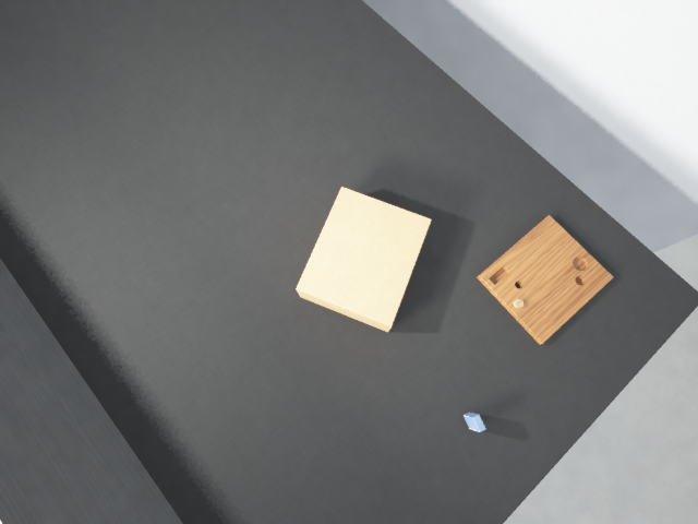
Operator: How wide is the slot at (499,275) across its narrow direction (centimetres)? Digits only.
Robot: 1.4
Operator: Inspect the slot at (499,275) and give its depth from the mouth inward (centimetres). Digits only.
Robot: 1.1
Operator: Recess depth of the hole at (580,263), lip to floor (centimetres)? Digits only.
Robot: 0.7
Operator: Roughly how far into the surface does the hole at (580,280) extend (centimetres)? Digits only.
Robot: 1.0
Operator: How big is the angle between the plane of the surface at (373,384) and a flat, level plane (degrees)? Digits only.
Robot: 0
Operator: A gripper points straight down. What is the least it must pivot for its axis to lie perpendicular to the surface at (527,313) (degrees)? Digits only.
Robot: 0
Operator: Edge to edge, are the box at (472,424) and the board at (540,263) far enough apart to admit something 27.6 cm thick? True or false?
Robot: False.
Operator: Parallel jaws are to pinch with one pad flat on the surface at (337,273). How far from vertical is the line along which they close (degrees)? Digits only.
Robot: 0
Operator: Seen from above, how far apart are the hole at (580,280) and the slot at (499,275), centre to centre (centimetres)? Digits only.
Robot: 13.3
